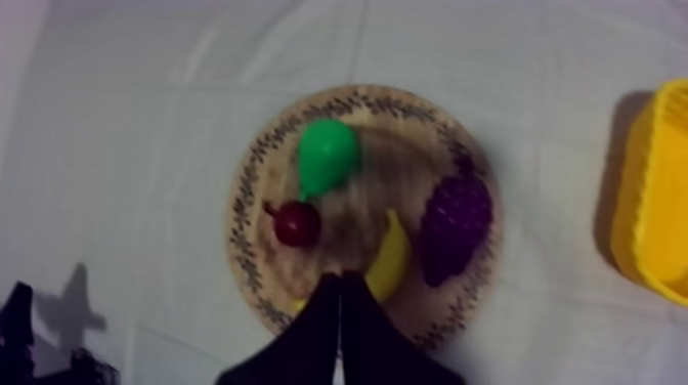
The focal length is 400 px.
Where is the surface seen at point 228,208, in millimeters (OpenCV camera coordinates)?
(-151, 17, 458)

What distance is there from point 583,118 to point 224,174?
0.43 metres

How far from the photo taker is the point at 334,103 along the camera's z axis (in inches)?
17.62

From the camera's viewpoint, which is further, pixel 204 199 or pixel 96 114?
pixel 96 114

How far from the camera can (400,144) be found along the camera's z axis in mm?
432

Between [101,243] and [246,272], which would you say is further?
[101,243]

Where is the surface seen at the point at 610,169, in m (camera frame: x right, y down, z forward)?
(0.295, -0.028, 0.391)

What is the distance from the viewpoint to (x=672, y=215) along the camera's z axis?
368 mm

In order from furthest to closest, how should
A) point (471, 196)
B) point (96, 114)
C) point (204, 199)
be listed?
point (96, 114) → point (204, 199) → point (471, 196)

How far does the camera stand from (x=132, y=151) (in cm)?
50.4

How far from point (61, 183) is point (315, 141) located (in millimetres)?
467

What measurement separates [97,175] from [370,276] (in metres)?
0.44

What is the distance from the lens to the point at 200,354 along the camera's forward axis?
45.1 centimetres

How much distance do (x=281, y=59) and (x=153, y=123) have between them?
0.671 ft

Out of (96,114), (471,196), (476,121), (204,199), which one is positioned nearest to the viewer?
(471,196)

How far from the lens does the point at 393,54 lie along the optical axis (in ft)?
1.48

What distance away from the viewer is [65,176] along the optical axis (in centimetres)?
52.9

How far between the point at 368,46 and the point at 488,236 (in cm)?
26.0

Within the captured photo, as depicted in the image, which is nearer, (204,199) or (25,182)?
(204,199)

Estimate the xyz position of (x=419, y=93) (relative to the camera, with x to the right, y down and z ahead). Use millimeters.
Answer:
(72, -114, 439)

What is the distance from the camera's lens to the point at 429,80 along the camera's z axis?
439 mm

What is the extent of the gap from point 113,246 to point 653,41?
2.642 ft

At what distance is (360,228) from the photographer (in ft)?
1.42
